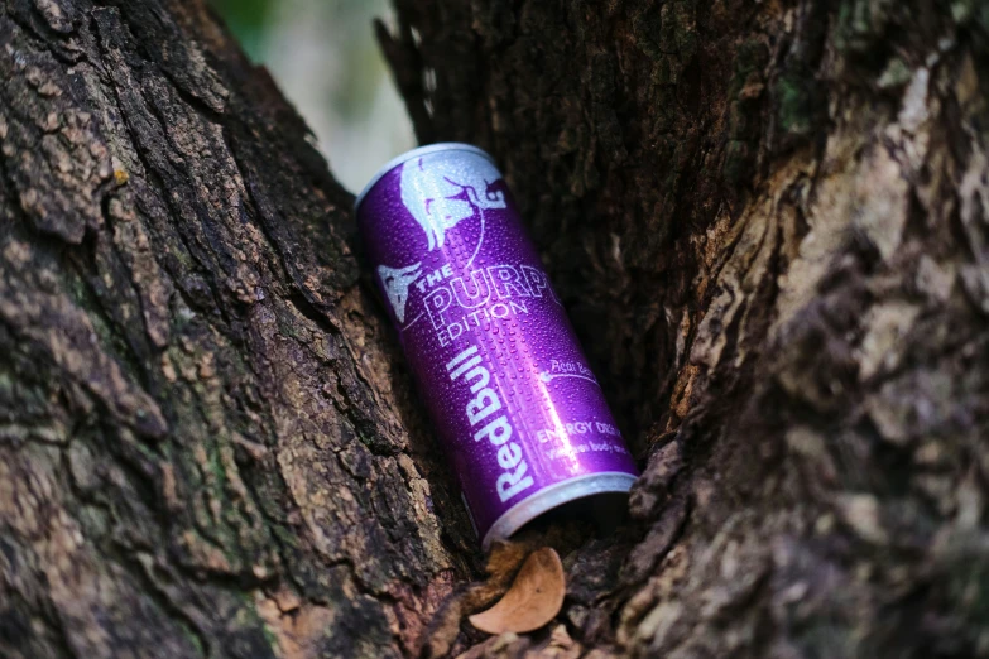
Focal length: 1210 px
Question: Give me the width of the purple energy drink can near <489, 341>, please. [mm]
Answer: approximately 55 millimeters

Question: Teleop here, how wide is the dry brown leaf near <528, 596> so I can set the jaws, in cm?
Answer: approximately 1.6 centimeters

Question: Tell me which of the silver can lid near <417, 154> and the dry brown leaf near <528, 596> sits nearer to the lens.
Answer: the dry brown leaf

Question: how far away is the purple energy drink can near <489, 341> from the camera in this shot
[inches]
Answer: approximately 16.0 inches

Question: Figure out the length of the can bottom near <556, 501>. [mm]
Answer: approximately 52 millimeters

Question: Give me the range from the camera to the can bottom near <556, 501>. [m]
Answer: approximately 0.384 meters

